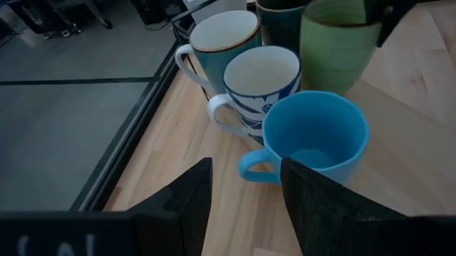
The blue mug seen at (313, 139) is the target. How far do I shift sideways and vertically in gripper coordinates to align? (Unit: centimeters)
It's 8.4 cm right and 4.2 cm down.

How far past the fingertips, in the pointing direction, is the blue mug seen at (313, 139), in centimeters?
Looks like 14.3 cm.

